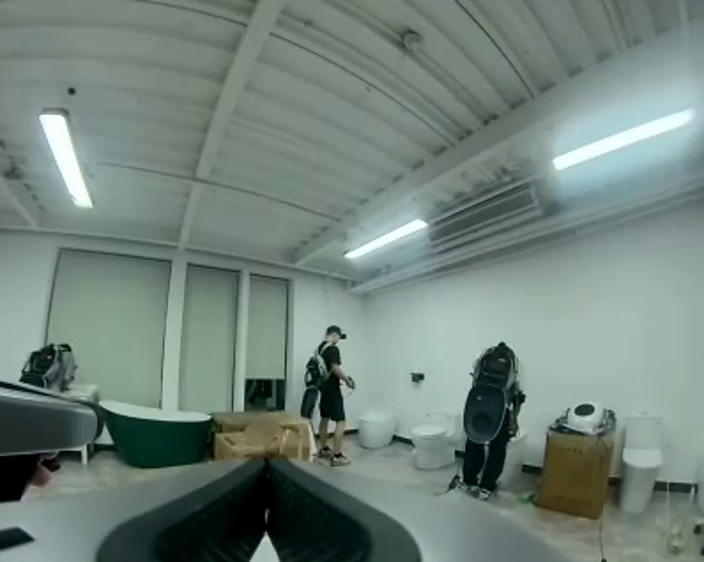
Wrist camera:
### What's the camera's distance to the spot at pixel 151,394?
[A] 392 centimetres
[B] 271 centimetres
B

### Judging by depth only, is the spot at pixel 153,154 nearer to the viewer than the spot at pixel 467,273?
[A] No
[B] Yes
B

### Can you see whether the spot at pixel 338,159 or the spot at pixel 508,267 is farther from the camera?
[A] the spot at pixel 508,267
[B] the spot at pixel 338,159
A

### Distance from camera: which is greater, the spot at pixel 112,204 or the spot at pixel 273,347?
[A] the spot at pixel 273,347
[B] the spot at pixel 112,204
A

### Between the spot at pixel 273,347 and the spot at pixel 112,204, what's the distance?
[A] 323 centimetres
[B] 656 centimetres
A

